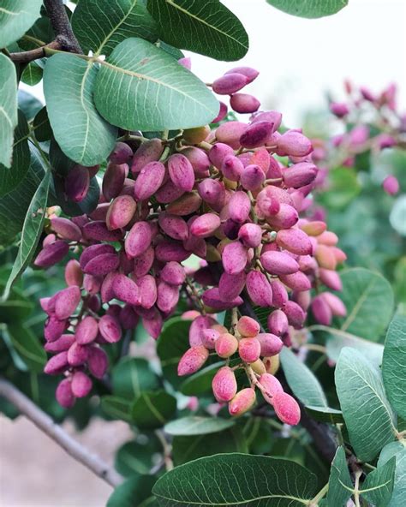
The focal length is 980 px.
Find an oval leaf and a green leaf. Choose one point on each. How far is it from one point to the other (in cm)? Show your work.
Oval leaf: at (151, 90), depth ≈ 55.3 cm
Green leaf: at (236, 483), depth ≈ 57.4 cm
Gap in the image plane ≈ 23.2 cm
Depth gap = 57.4 − 55.3 = 2.1 cm
Distance = √(gap in the image plane² + depth gap²) = √(23.2² + 2.1²) = 23.3 cm
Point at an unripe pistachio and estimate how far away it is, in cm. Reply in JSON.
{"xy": [217, 301], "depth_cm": 58.4}
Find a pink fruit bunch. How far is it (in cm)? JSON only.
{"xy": [183, 221], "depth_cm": 57.1}
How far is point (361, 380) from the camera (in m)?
0.574
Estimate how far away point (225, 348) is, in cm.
55.8
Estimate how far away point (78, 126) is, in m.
0.535
